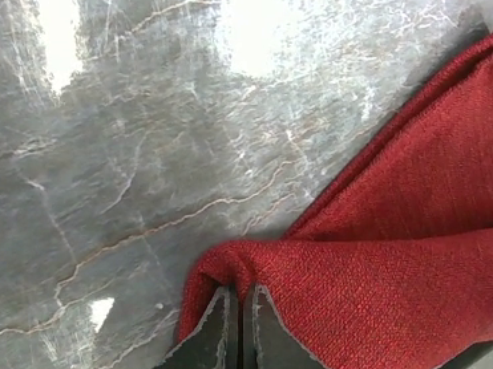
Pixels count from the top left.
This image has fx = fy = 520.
Input: In gripper-forward terms, how far away is the cloth seen at (390, 276) from the tips?
Output: Approx. 13mm
Input: lateral offset of the cloth seen at (390, 276) from the gripper fingers?
Output: 47mm right
